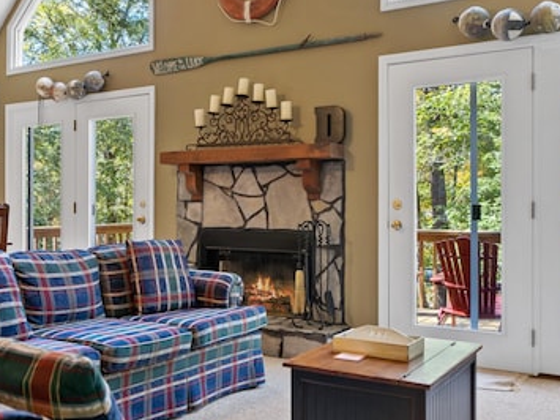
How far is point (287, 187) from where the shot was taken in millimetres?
4965

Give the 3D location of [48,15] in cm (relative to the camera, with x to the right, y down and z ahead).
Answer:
(-228, -192, 643)

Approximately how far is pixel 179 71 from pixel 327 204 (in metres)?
1.71

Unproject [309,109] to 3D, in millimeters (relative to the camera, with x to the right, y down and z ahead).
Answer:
(211, -730, 4955)

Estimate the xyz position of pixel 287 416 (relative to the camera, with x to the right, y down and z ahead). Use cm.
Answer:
(3, 100, 331)

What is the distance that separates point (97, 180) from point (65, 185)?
38cm

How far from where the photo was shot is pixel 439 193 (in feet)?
14.9

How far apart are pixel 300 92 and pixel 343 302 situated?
1.55m

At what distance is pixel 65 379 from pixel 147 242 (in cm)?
292

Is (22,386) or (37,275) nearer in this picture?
(22,386)

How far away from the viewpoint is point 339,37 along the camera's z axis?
15.9 ft

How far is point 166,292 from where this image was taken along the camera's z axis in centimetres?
366

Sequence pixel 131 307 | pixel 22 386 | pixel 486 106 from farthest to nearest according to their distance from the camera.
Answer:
pixel 486 106 > pixel 131 307 > pixel 22 386

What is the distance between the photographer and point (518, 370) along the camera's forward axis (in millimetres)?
4338

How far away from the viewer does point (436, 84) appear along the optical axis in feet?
14.8

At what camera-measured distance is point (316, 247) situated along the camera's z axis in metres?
4.90

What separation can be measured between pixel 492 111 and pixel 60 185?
3.90 metres

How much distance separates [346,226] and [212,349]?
169 centimetres

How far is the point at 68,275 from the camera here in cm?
334

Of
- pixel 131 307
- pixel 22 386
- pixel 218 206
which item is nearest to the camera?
pixel 22 386

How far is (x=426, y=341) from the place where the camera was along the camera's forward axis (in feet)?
9.13

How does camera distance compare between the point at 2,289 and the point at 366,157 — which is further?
the point at 366,157

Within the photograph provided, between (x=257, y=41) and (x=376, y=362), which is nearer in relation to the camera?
(x=376, y=362)
